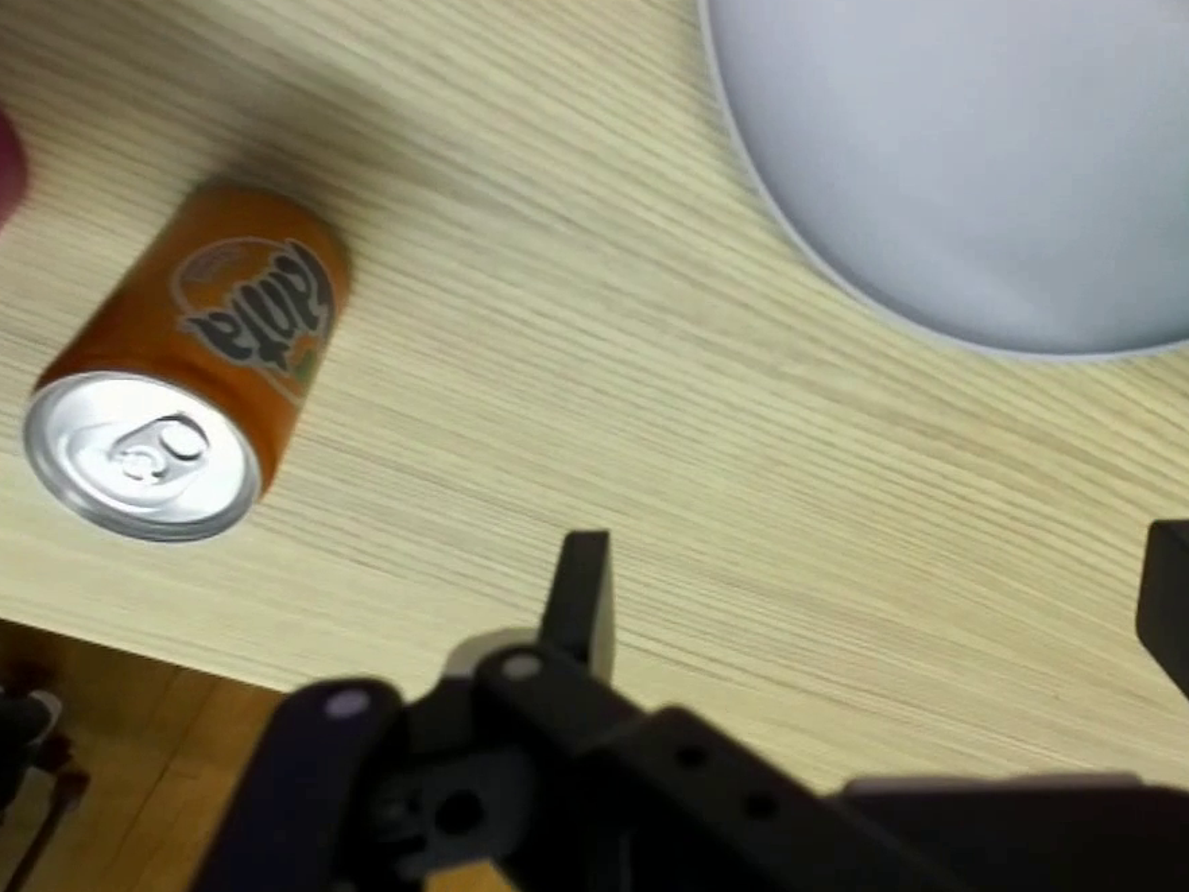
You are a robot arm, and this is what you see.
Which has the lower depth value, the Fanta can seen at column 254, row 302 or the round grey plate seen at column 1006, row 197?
The Fanta can, by the look of it.

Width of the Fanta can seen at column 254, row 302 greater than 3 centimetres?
yes

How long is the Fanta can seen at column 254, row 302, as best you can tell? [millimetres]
About 111 millimetres.

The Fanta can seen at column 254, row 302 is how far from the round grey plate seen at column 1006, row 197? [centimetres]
~22.6 centimetres

